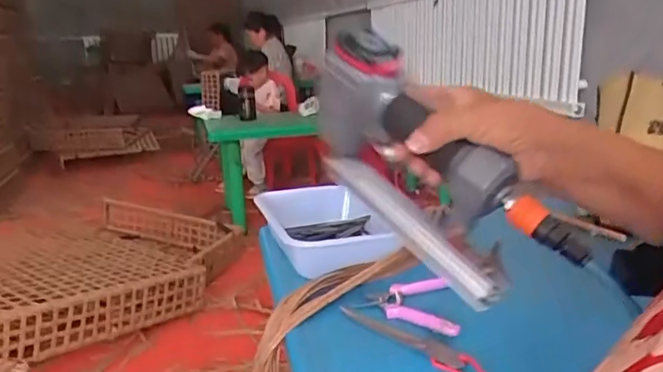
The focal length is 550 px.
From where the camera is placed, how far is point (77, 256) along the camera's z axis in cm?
170.5

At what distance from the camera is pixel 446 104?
0.47 meters

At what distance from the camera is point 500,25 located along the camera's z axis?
2122 mm

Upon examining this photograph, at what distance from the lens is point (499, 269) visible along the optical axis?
1.516 ft

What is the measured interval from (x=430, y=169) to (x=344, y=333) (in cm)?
27.3

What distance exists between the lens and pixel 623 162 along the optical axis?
467mm

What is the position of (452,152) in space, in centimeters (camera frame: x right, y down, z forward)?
(9.9, -2.7, 45.1)

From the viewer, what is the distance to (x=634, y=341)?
248 millimetres

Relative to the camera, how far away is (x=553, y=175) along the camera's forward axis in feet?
1.49

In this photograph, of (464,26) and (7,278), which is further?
(464,26)

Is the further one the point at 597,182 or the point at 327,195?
the point at 327,195

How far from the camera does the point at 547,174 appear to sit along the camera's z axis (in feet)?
1.49

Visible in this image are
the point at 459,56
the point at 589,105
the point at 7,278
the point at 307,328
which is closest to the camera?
the point at 307,328

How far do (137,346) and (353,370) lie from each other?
3.960 ft

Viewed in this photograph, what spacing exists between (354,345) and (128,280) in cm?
111.4

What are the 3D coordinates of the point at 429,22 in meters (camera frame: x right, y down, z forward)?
(0.459, -0.765, 2.580)

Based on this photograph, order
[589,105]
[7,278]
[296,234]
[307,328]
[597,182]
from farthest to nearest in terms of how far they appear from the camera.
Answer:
[589,105] > [7,278] > [296,234] > [307,328] > [597,182]

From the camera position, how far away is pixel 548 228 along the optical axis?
0.41 m

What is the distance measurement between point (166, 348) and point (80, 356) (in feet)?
0.74

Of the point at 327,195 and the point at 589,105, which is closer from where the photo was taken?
the point at 327,195

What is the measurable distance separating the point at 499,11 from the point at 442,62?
0.30 meters

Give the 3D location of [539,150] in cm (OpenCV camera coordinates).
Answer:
(16.7, -2.8, 44.5)

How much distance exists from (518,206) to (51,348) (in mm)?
1269
